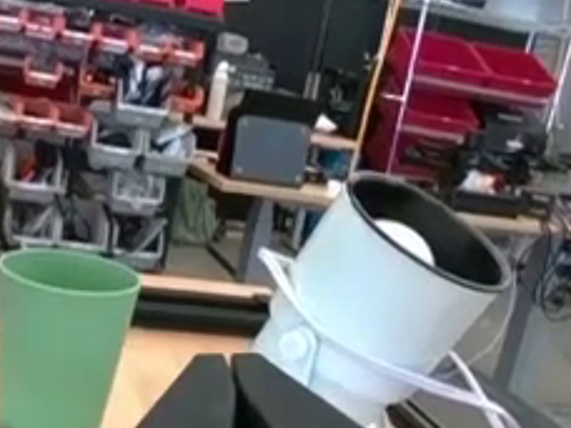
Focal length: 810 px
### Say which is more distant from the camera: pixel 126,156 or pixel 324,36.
Pixel 324,36.

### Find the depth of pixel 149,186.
2.27 metres.

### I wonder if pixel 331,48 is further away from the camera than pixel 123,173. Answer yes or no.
Yes.

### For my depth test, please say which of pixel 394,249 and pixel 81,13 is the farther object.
Pixel 81,13.

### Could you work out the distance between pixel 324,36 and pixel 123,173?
2.99 metres.

